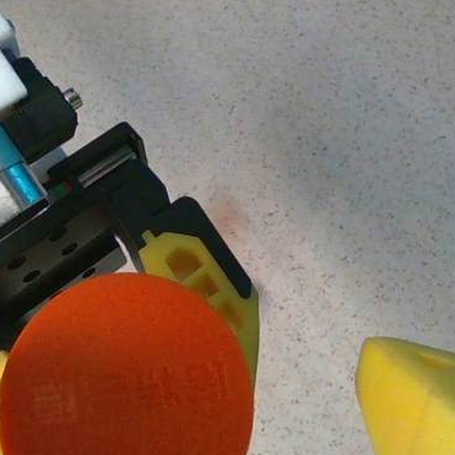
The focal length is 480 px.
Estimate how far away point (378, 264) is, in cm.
41.1
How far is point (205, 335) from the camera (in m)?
0.096
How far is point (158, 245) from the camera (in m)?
0.156
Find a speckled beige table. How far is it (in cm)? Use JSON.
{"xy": [356, 69], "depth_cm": 48.6}
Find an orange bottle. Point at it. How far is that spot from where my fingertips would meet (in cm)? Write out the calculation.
Where the fingertips would meet: pixel (168, 362), depth ≈ 9.3 cm
Orange bottle: pixel (124, 388), depth ≈ 9.1 cm
Forward = object depth − fingertip depth = 9.1 − 9.3 = -0.2 cm
Right of the fingertips ≈ -0.8 cm
Down from the fingertips ≈ 0.4 cm
Total distance = √(forward² + right² + down²) = √((-0.2)² + (-0.8)² + 0.4²) = 0.9 cm
